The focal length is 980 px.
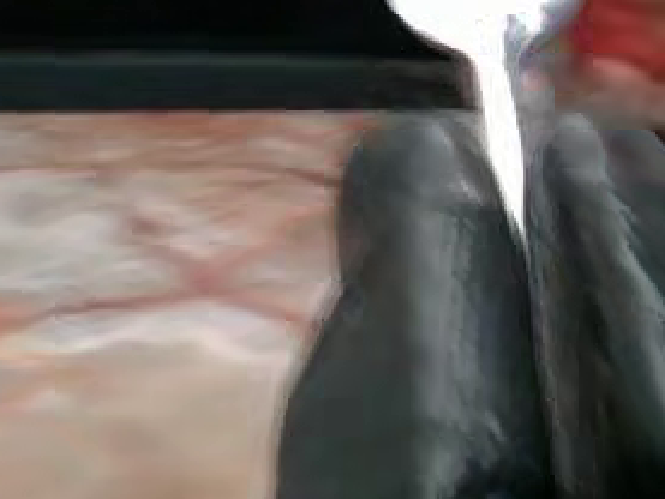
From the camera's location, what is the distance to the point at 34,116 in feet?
2.87

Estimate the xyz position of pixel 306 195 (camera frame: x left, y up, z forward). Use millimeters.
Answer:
(18, 37, 668)

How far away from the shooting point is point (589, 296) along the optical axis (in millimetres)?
67

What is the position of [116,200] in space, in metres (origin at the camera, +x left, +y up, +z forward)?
(0.147, 0.033, 0.658)

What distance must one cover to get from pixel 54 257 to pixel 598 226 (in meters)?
0.53

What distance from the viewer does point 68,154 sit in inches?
30.65

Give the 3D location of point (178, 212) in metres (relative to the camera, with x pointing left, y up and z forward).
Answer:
(0.101, 0.024, 0.635)

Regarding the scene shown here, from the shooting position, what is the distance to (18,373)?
454 mm

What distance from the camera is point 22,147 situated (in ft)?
2.63

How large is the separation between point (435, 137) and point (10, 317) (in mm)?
451

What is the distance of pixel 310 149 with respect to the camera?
786 millimetres

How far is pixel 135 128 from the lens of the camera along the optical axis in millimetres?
844

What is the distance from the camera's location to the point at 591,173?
78 mm

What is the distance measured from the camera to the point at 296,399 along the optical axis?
2.75 inches
